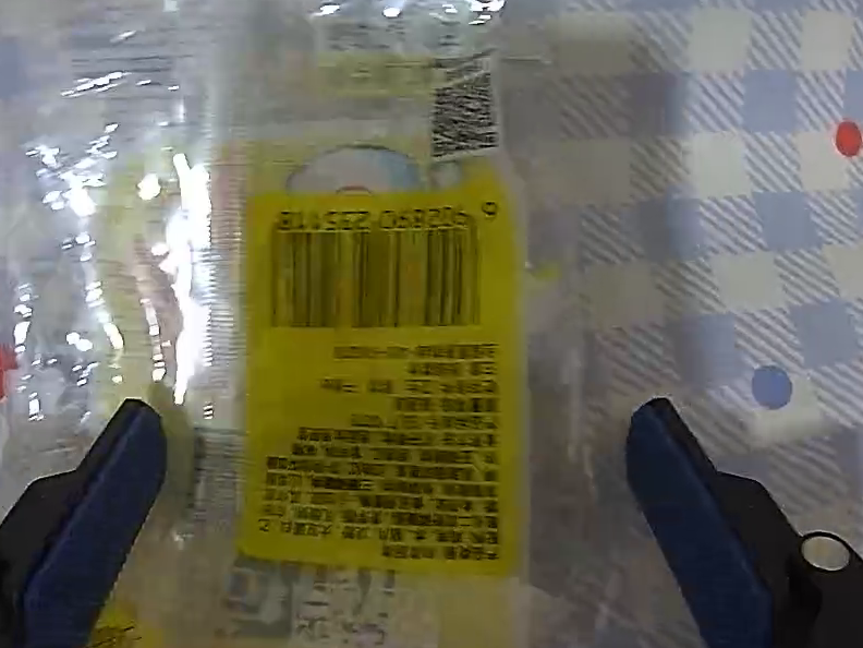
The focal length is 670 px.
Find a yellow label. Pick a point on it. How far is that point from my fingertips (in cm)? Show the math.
Where the fingertips would meet: pixel (398, 421), depth ≈ 12.9 cm
Yellow label: pixel (383, 303), depth ≈ 12.6 cm
Forward = object depth - fingertip depth = 12.6 - 12.9 = -0.3 cm
Right of the fingertips ≈ -0.3 cm
Down from the fingertips ≈ -2.4 cm
Straight-line distance = √(forward² + right² + down²) = √((-0.3)² + (-0.3)² + (-2.4)²) = 2.4 cm
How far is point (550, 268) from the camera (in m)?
0.143
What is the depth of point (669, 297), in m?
0.135
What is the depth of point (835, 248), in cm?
13.6
